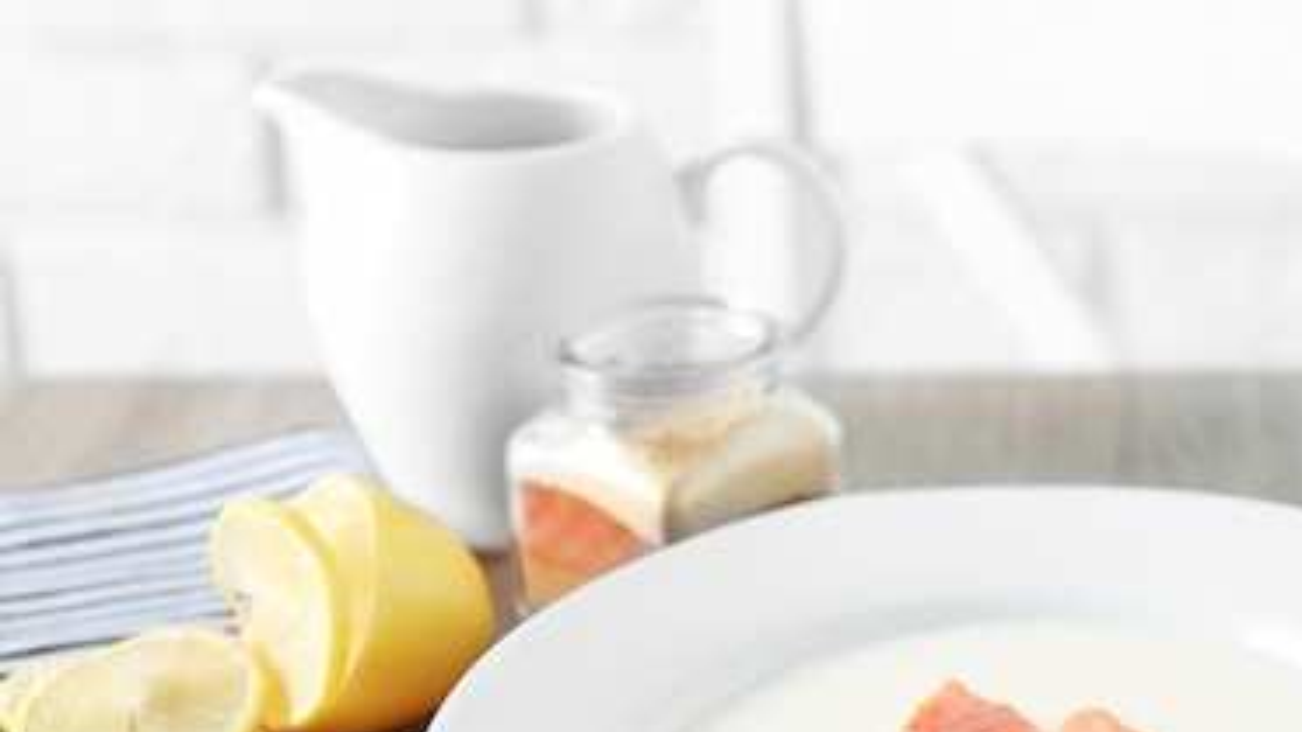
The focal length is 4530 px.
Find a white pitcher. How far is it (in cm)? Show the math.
Position in the image: (484, 257)
Edges: (309, 313), (799, 152)
Size in the image = sqrt((799 - 309)^2 + (313 - 152)^2) = 516 px
Real size ≈ 12.0 cm
Depth = focal length * real size / size in the image = 4530 * 12.0 / 516 = 105.3 cm
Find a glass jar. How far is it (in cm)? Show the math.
Position in the image: (659, 439)
Edges: (516, 527), (785, 355)
Size in the image = sqrt((785 - 516)^2 + (527 - 355)^2) = 319 px
Real size ≈ 7.2 cm
Depth = focal length * real size / size in the image = 4530 * 7.2 / 319 = 102.2 cm
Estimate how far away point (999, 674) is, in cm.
94.8
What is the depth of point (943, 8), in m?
1.311
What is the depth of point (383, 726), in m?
0.958
